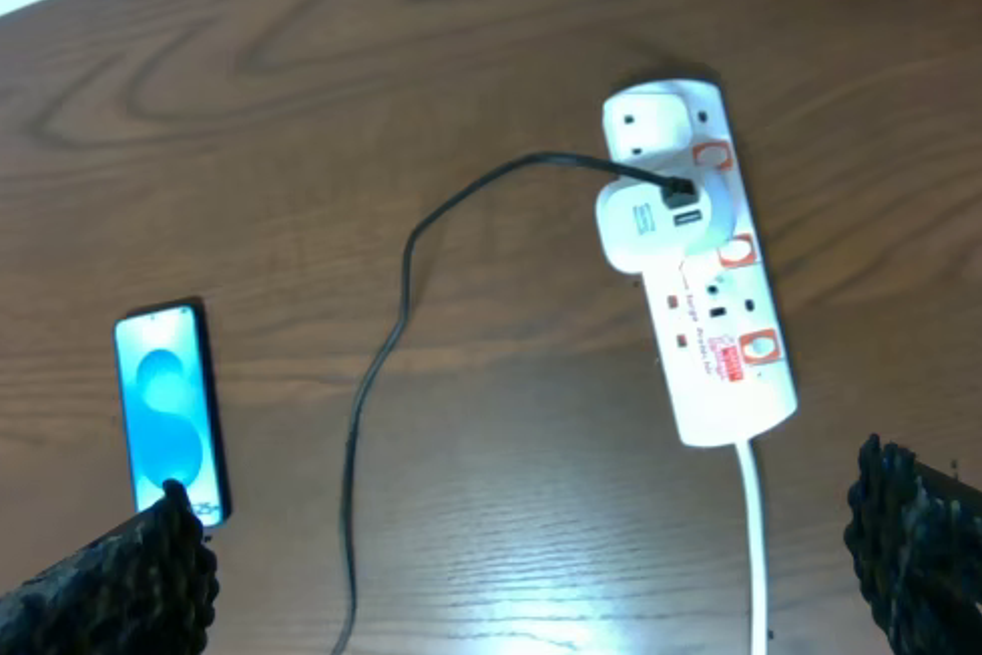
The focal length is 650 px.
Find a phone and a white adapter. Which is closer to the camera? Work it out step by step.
Phone: pixel (161, 334), depth ≈ 47.0 cm
White adapter: pixel (687, 246), depth ≈ 33.3 cm
Comparison: 33.3 < 47.0
Closer to the camera: white adapter
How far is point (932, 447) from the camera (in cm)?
35.2
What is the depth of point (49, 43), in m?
0.520
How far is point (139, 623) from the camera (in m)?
0.083
